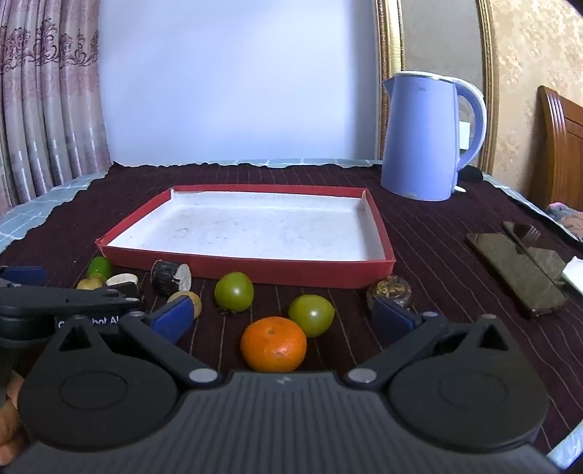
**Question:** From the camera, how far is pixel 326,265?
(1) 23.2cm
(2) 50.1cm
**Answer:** 1

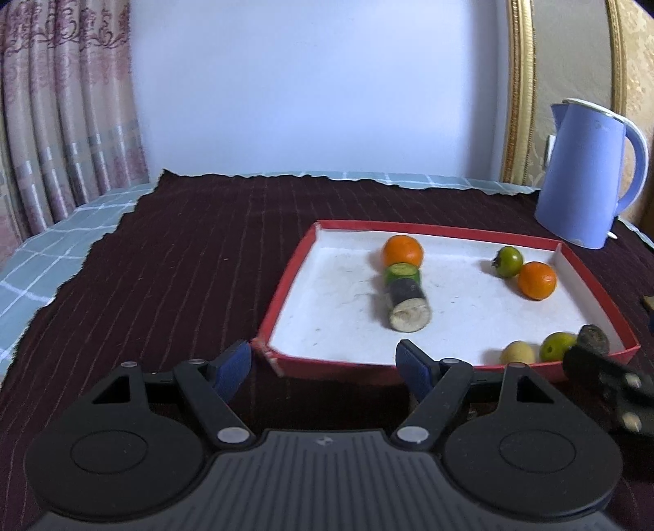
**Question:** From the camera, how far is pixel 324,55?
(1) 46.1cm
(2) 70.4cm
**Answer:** 2

